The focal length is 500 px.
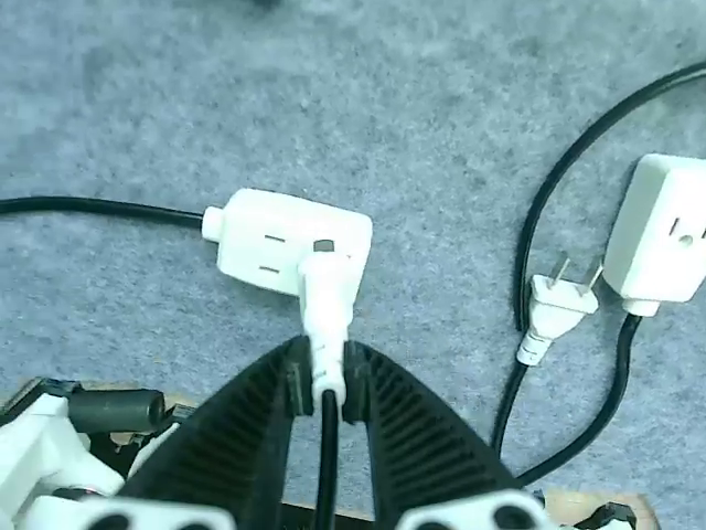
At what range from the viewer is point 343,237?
0.165 metres

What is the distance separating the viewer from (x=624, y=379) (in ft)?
0.700

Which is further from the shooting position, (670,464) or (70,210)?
(670,464)

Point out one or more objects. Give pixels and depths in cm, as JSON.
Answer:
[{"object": "white two-prong plug", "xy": [321, 303], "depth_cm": 13.6}, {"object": "white outlet block", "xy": [275, 237], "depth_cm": 16.5}, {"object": "grey carpet", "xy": [419, 98], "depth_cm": 16.1}]

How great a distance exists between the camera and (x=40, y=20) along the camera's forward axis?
0.148 m

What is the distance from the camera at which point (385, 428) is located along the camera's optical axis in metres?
0.098

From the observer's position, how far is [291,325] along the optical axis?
0.661 ft

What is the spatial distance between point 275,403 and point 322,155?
0.094m

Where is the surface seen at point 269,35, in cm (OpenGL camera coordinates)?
(-2.9, 7.0, -15.2)

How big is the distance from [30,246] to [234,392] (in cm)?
12.8

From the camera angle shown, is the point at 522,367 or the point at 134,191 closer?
the point at 134,191

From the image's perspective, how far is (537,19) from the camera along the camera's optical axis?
0.151 meters

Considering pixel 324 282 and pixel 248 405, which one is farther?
pixel 324 282

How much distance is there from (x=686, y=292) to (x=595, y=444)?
9.8 centimetres

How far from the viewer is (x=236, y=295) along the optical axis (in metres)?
0.194

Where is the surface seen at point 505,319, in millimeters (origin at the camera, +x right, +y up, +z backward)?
(57, -22, -202)

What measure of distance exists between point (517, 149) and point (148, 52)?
122 millimetres

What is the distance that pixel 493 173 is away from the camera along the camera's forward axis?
0.569 ft
